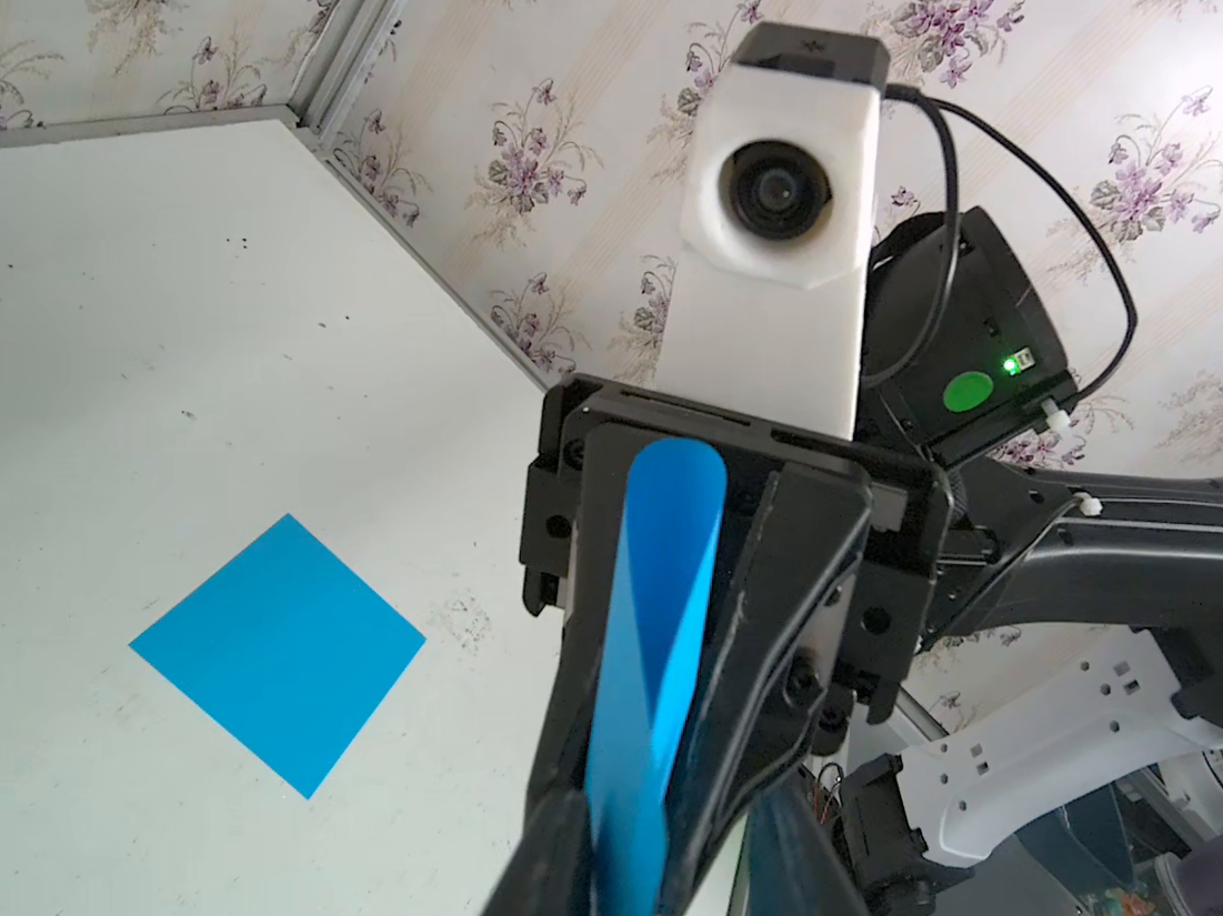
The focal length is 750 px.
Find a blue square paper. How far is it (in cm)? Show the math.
Position in the image: (279, 646)
Opposite edges: (208, 579), (366, 721)
Size in pixels = √((366 − 208)² + (721 − 579)²) = 212 px
Real size ≈ 11.9 cm
Depth = focal length × real size ÷ size in pixels = 750 × 11.9 ÷ 212 = 42.1 cm
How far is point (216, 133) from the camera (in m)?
0.660
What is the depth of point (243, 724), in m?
0.399
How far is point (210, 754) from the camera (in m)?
0.381
